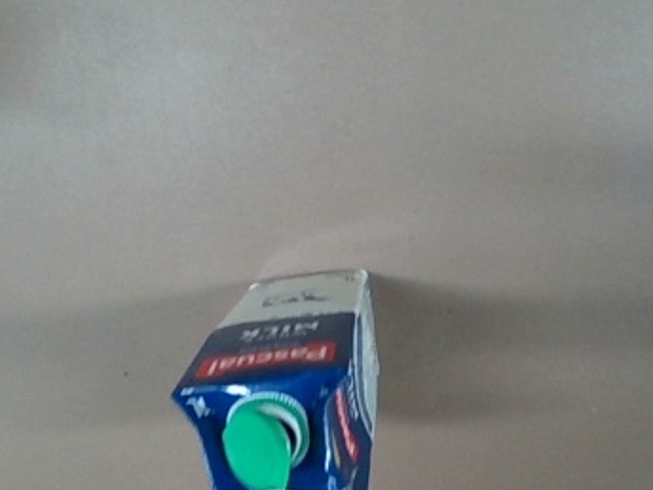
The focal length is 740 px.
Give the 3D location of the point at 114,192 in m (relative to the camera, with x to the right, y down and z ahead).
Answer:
(-0.132, -0.032, 0.469)

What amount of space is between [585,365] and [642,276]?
0.220 feet

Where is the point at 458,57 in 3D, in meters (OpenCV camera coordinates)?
(0.078, -0.109, 0.440)

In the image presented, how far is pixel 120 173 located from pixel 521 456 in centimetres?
31.8

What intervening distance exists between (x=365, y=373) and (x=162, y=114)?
0.202m

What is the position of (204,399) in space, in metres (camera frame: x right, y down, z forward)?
(-0.048, 0.061, 0.287)

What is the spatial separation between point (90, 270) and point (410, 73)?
23.6 cm

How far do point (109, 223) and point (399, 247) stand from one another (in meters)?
0.183

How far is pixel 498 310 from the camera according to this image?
0.464 metres

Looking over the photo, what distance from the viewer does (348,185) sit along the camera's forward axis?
45.7 cm

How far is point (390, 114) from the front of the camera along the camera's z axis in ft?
1.472

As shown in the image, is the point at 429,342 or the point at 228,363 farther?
the point at 429,342

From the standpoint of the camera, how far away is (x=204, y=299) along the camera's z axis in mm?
477

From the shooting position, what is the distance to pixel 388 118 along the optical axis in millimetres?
449

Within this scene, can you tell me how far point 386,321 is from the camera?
0.470m

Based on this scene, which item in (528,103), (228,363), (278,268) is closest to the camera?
(228,363)

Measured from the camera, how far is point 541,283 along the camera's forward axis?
1.505 feet

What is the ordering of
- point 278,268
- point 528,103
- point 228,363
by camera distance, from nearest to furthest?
point 228,363 → point 528,103 → point 278,268

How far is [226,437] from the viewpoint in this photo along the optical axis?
0.278m

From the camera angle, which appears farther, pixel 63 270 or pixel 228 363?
pixel 63 270

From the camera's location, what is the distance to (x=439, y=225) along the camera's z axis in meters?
0.457

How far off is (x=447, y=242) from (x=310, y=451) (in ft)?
0.697
